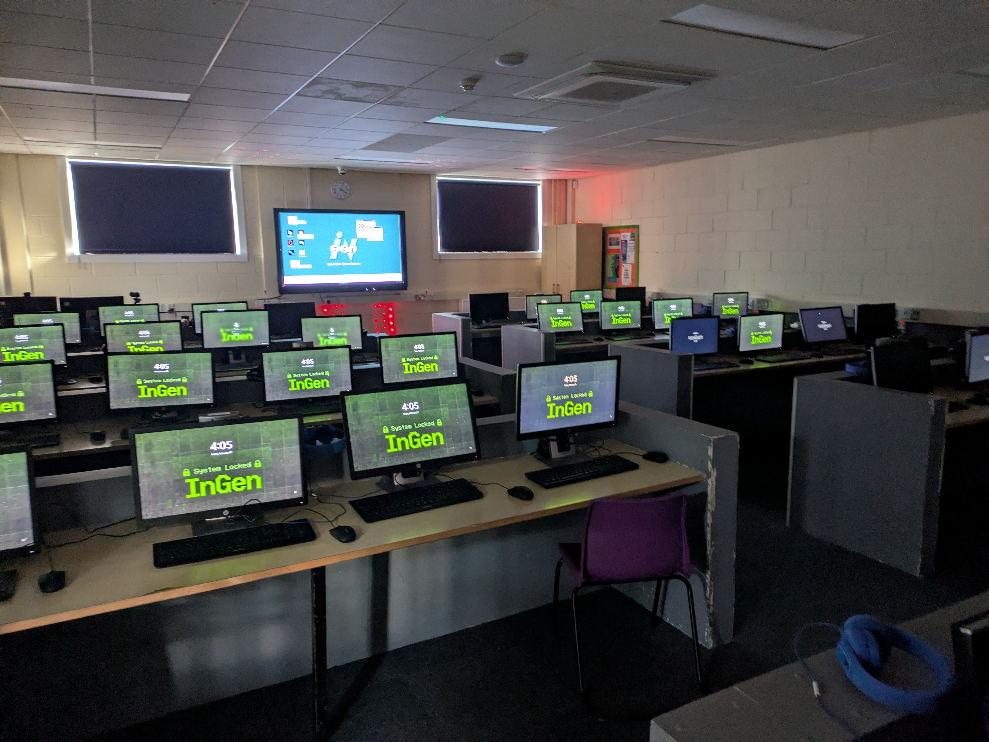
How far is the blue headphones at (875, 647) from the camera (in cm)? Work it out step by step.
Endpoints: (839, 640), (948, 690)
Actual size: about 20.2 cm
Size in pixels = sqrt((948 - 839)^2 + (690 - 640)^2) = 120 px
Focal length: about 710 px
Depth = focal length * actual size / size in pixels = 710 * 20.2 / 120 = 119.5 cm
